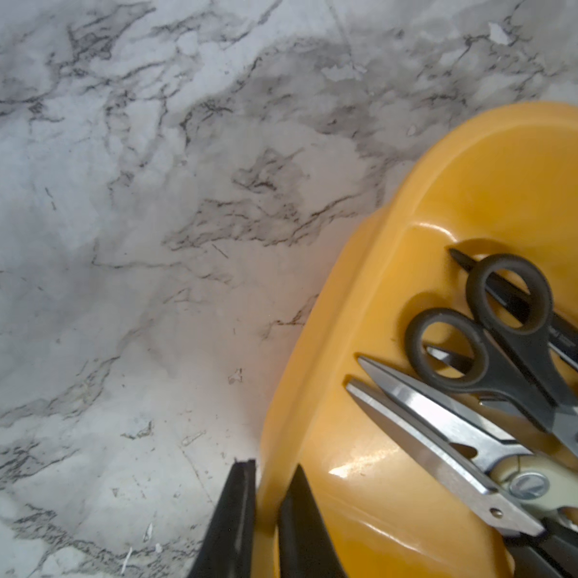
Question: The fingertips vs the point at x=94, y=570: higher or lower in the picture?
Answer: higher

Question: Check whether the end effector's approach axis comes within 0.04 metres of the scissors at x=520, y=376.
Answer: no

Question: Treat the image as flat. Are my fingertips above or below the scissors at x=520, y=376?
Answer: below

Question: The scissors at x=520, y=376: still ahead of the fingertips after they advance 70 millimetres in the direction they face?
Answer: no

